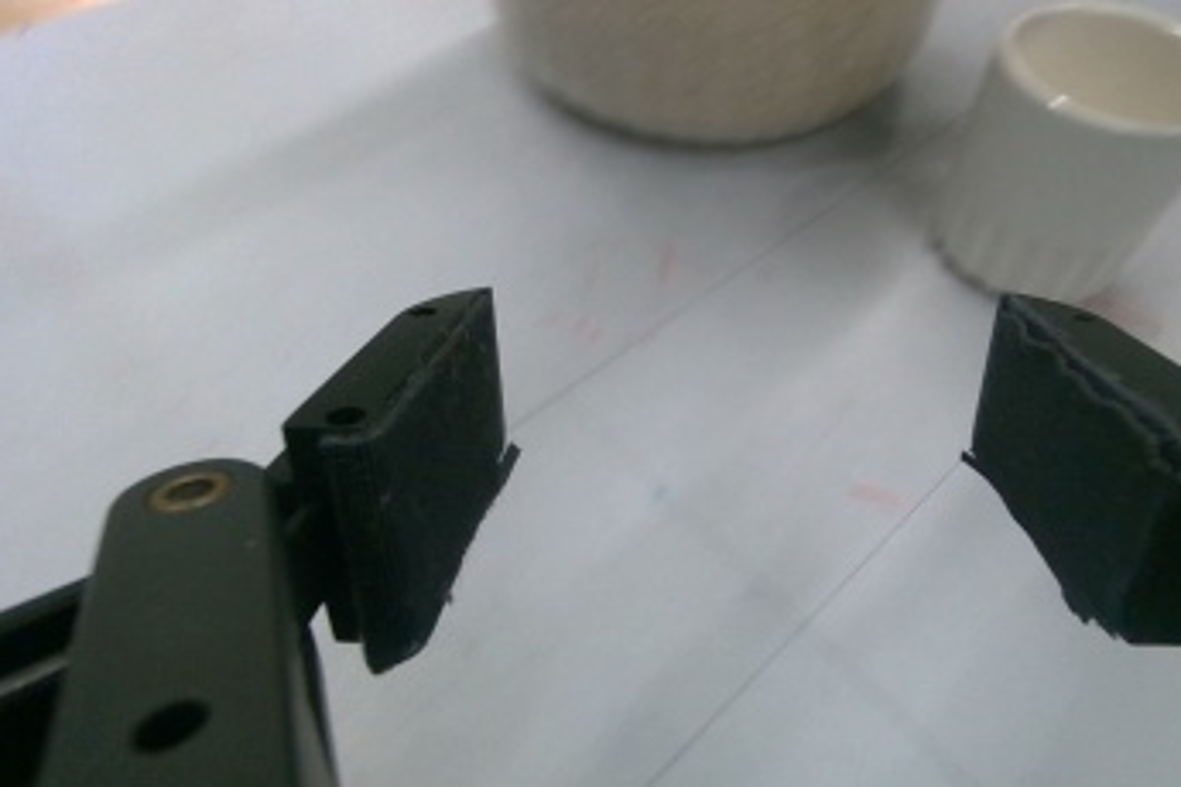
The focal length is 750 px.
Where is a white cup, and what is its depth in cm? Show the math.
Pixel: (1093, 189)
Edges: (972, 110), (1175, 191)
Apparent span = √((1175 - 972)² + (191 - 110)²) = 219 px
Real span ≈ 5.8 cm
Depth = focal length × real span / apparent span = 750 × 5.8 / 219 = 19.9 cm
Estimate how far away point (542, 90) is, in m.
0.296
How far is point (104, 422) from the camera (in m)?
0.200
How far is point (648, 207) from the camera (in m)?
0.260
